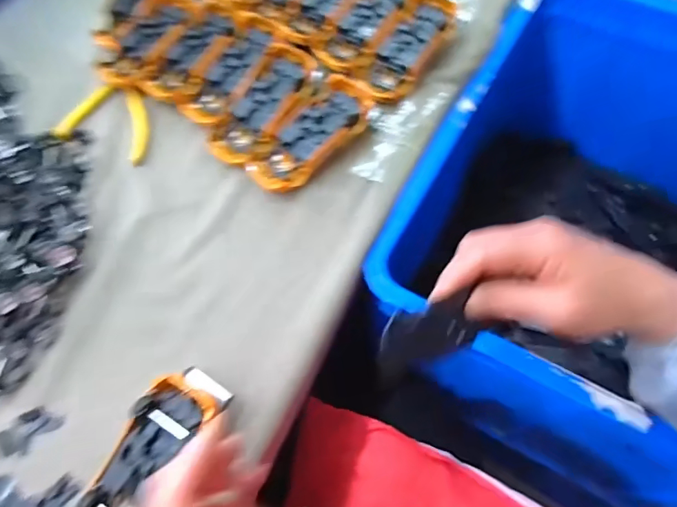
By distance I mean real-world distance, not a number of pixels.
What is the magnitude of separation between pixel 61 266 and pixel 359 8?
1.277 ft

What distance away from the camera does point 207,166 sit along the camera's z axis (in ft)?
1.537

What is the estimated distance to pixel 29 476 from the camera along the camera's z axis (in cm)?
36.8

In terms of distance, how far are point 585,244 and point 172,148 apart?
1.255 ft

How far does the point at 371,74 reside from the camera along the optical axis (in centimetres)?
49.6

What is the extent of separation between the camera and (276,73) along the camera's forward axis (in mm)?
479

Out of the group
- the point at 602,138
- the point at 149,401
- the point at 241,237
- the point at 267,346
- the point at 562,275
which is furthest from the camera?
the point at 602,138

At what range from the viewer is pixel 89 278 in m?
0.423

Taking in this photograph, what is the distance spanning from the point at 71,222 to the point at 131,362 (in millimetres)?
152

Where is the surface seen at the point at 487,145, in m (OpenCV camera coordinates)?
(0.215, -0.157, 0.694)

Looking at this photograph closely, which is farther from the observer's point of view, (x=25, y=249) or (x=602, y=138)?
(x=602, y=138)

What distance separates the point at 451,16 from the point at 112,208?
0.392 meters

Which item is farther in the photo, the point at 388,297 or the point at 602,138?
the point at 602,138

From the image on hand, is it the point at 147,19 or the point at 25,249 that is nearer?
the point at 25,249

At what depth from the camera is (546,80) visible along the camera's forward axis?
2.178ft

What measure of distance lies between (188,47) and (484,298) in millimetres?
404

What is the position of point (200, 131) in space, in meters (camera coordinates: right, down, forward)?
(-0.140, -0.124, 0.484)

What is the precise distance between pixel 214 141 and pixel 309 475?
0.376 m

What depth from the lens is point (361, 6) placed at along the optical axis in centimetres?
50.8

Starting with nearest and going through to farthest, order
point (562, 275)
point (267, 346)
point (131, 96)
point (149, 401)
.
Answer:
point (562, 275) → point (149, 401) → point (267, 346) → point (131, 96)

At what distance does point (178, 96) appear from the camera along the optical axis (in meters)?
0.494

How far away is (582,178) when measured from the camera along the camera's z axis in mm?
701

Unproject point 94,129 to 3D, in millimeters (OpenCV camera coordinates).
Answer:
(-254, -129, 497)
